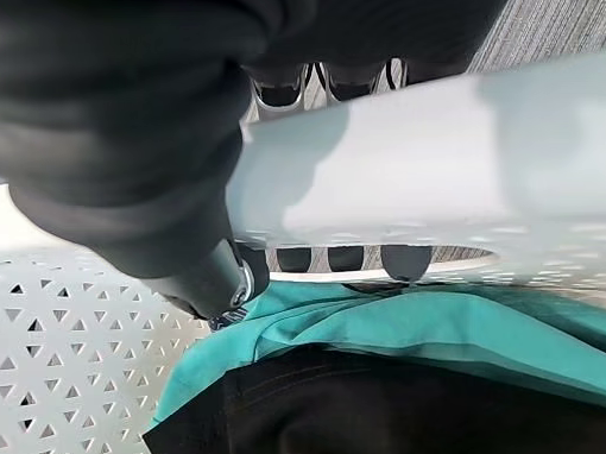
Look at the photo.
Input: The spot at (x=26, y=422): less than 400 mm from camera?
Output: yes
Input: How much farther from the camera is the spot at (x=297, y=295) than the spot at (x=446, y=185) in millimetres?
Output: 111 mm
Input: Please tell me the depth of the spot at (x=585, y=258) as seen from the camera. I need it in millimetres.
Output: 101 mm
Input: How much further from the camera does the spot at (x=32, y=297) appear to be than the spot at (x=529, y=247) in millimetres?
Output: 68 mm
